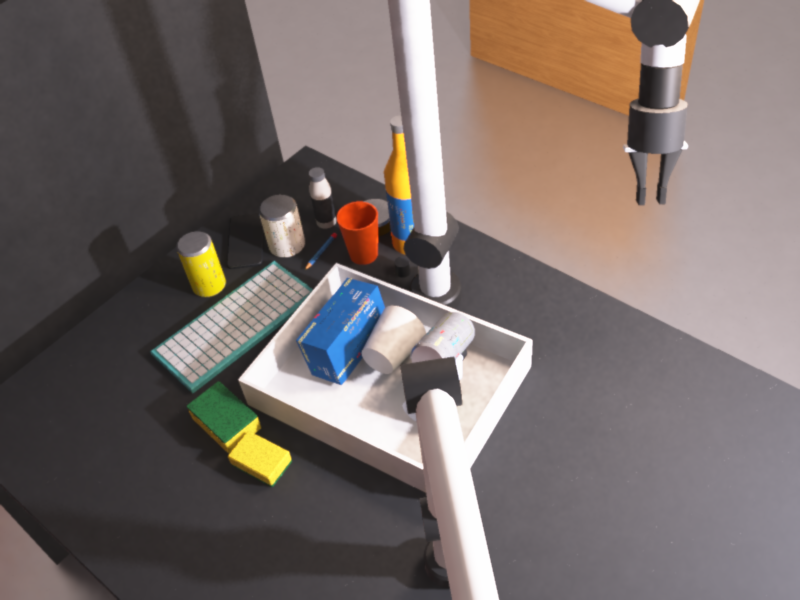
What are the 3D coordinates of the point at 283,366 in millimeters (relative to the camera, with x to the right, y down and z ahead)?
(-210, 120, 1549)

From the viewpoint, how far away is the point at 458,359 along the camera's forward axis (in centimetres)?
147.2

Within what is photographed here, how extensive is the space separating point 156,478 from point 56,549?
0.84 metres

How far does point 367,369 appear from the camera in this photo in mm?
1529

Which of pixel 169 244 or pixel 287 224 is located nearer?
pixel 287 224

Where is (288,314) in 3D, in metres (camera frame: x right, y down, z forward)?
(-0.210, 0.027, 1.616)

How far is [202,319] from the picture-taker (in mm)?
1620

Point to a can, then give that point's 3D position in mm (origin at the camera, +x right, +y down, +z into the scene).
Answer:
(445, 338), at (74, 62, 1392)

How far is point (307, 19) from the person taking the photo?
3648mm

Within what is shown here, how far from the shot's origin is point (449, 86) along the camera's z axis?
10.676ft

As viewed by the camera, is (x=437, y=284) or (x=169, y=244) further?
(x=169, y=244)

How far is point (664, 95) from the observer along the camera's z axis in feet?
3.76

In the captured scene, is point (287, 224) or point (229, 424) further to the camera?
point (287, 224)

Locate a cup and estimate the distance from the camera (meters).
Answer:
[392, 339], 1.468 meters

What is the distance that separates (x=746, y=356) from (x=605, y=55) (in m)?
1.19

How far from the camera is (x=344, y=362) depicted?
1.49m

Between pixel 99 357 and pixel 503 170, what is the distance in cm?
169.2

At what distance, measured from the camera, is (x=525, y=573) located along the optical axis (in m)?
1.26

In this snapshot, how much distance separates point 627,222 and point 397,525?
166.5cm
